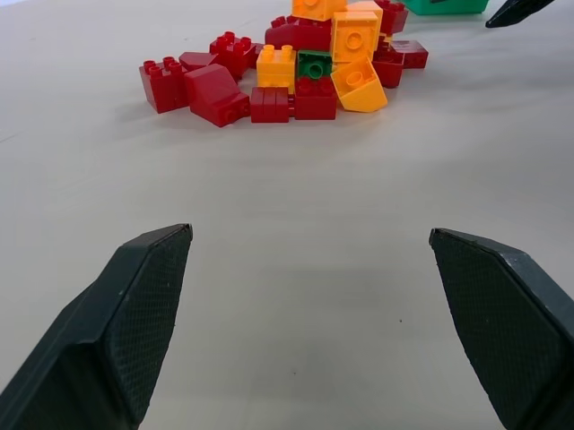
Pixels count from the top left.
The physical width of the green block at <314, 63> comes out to 2.4 cm.
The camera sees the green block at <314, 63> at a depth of 25.4 cm.
